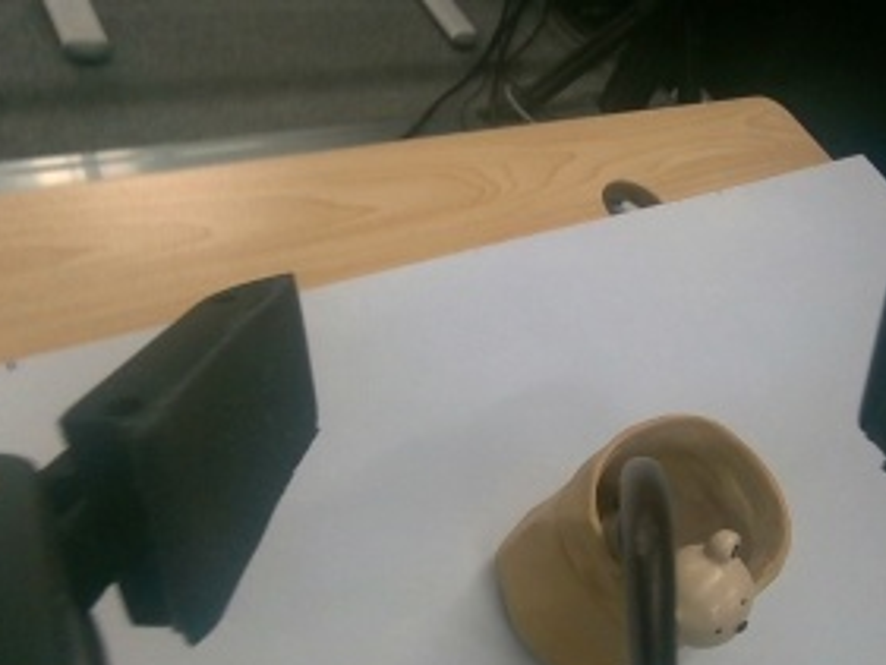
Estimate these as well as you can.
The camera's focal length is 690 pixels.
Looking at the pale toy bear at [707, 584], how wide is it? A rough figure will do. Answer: 2 cm
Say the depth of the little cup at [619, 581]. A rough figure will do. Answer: 20 cm
